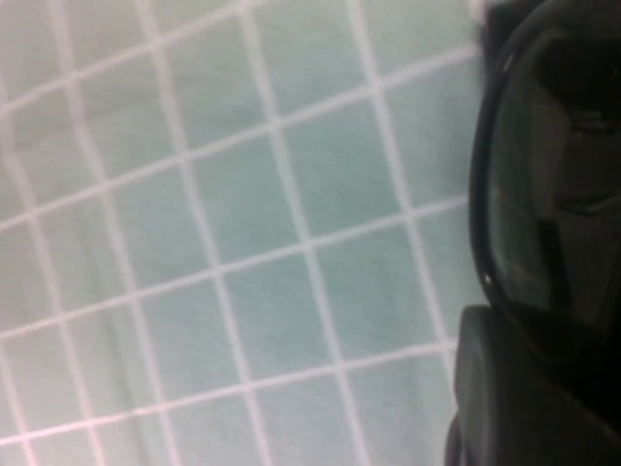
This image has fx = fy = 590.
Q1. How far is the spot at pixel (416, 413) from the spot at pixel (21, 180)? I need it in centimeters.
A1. About 20.0 cm.

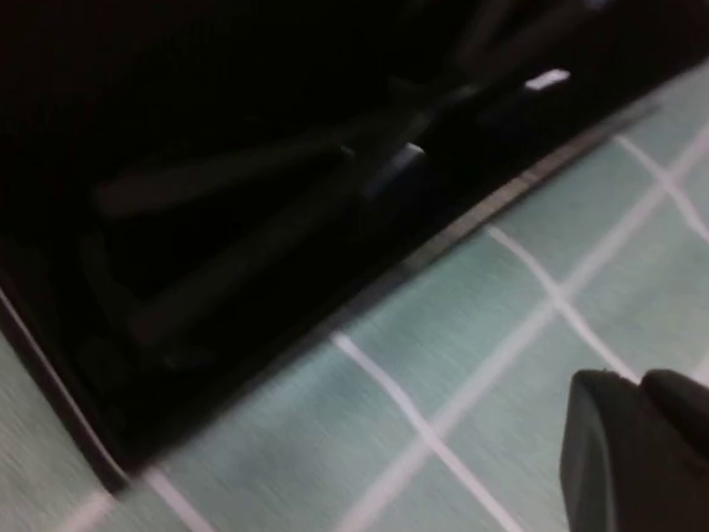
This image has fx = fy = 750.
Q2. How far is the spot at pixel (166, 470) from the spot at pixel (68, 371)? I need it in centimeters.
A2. About 3.7 cm.

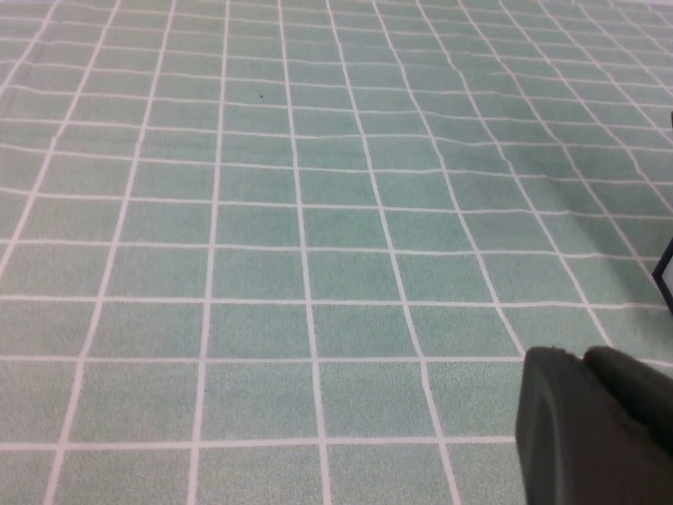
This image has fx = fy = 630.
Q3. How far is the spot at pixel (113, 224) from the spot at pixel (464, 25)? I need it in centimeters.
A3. About 42.3 cm.

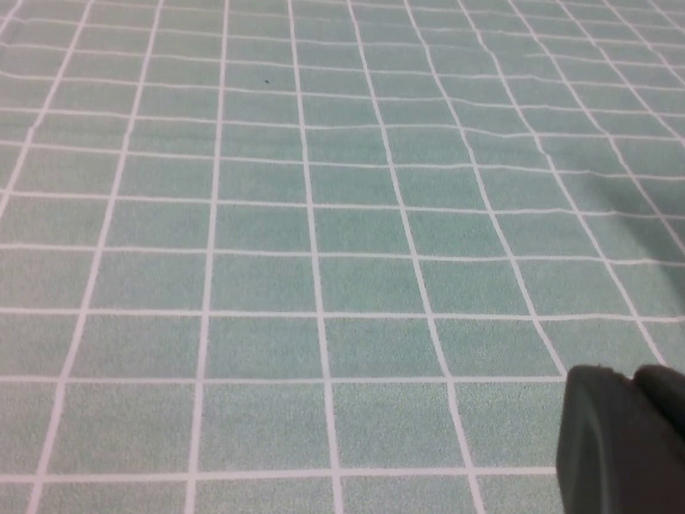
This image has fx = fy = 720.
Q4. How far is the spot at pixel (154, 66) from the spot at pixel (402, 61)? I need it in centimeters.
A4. About 16.6 cm.

